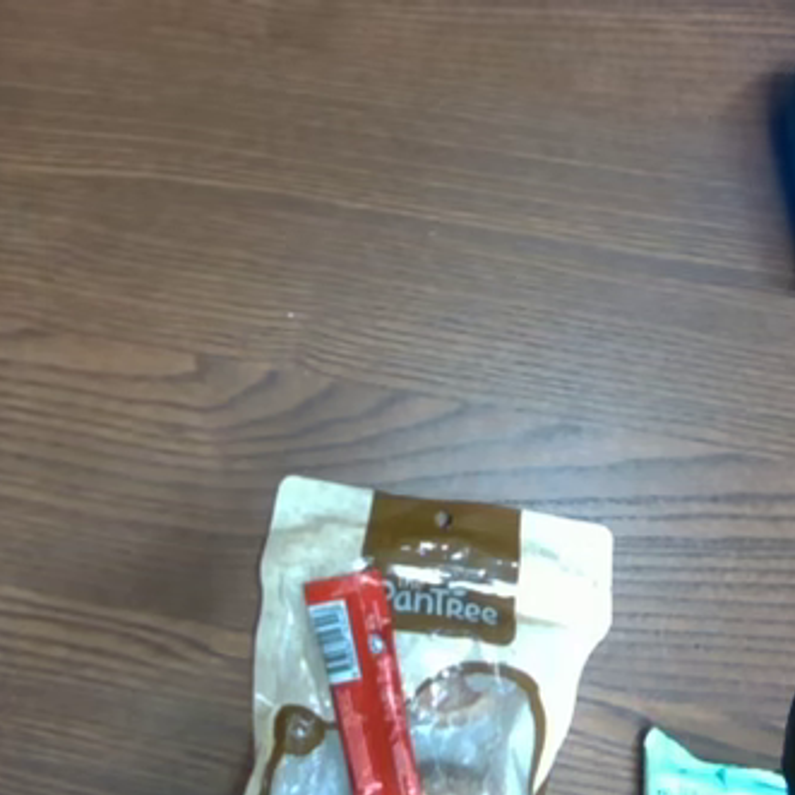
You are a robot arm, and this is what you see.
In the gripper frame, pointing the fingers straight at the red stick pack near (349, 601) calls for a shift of 0.7 centimetres left and 13.3 centimetres down.
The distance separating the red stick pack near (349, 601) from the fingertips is 23.3 centimetres.
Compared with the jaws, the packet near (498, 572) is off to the right.
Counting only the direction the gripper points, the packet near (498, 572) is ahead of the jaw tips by 21.0 centimetres.
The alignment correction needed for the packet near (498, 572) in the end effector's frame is 5.8 centimetres right and 13.3 centimetres down.
